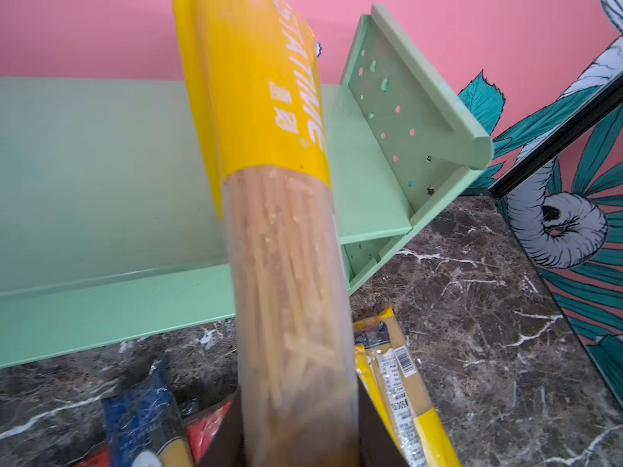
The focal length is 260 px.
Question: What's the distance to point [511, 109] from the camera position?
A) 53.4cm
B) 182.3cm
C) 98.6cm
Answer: A

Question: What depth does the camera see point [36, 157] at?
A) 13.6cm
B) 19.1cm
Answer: B

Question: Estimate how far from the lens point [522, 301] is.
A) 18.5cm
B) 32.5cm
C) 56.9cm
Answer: C

